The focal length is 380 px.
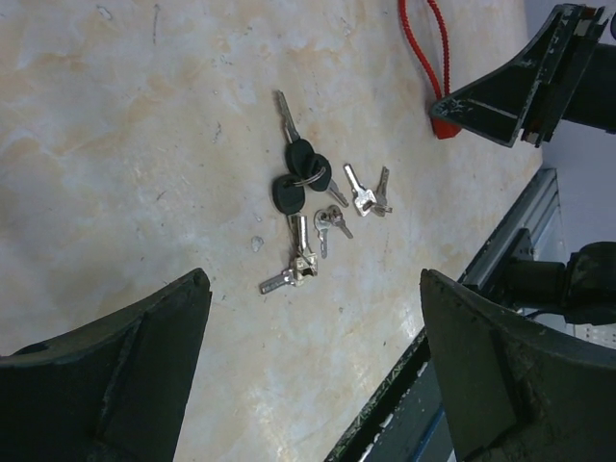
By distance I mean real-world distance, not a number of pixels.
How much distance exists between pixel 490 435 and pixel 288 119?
0.629ft

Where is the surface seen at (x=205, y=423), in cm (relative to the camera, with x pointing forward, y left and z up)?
(19.7, 5.7, -10.1)

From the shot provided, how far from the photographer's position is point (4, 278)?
0.14 m

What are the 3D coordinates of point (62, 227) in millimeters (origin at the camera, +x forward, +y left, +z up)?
(150, 101, 2)

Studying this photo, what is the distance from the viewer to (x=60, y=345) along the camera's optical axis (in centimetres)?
7.7

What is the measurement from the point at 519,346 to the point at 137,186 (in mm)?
160

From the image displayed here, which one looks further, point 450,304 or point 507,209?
point 507,209

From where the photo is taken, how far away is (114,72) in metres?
0.16

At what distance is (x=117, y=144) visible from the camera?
0.16 meters

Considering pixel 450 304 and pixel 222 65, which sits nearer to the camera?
pixel 450 304

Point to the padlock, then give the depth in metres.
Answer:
(444, 127), 0.357 metres

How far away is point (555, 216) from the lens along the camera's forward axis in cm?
69.9

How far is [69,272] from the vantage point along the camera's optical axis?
152 mm

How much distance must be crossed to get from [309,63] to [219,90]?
0.07m

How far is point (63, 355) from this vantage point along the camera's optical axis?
68mm

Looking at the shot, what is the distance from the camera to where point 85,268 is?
0.511 feet

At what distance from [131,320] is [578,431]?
0.10 meters

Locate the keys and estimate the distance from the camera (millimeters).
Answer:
[288, 194], 227 millimeters

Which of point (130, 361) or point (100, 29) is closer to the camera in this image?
point (130, 361)
